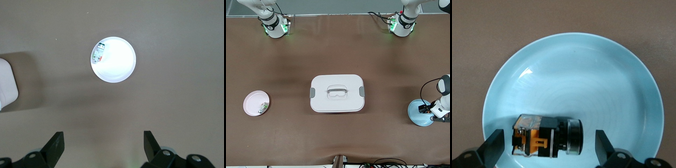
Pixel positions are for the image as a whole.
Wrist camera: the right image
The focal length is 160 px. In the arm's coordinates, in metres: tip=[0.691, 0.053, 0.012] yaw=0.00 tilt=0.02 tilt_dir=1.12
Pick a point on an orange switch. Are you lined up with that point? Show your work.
Orange switch: pixel (546, 137)
Where the gripper would land: (549, 138)
Gap right in the image ≈ -0.001 m
Gap up in the image ≈ 0.011 m
Image right, in the arm's axes = (cos(yaw), sin(yaw)) = (cos(0.00), sin(0.00)) = (1.000, 0.000)
Image up, in the arm's axes = (-sin(yaw), cos(yaw)) = (0.000, 1.000)
Move = gap right · image right + gap up · image up = -0.001 · (1.000, 0.000) + 0.011 · (0.000, 1.000) = (-0.001, 0.011) m
New position = tip + move = (0.691, 0.053) + (-0.001, 0.011) = (0.690, 0.064) m
Length of the move = √((-0.001)² + 0.011²) = 0.011 m
Lined up (within 0.02 m)? 0.011 < 0.02, so yes
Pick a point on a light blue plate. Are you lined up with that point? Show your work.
Light blue plate: pixel (590, 74)
Where the gripper would land: (549, 138)
Gap right in the image ≈ 0.045 m
Gap up in the image ≈ 0.067 m
Image right, in the arm's axes = (cos(yaw), sin(yaw)) = (cos(0.00), sin(0.00)) = (1.000, 0.000)
Image up, in the arm's axes = (-sin(yaw), cos(yaw)) = (0.000, 1.000)
Move = gap right · image right + gap up · image up = 0.045 · (1.000, 0.000) + 0.067 · (0.000, 1.000) = (0.045, 0.067) m
New position = tip + move = (0.691, 0.053) + (0.045, 0.067) = (0.736, 0.120) m
Length of the move = √(0.045² + 0.067²) = 0.081 m
Lined up (within 0.02 m)? 0.081 ≥ 0.02, so no
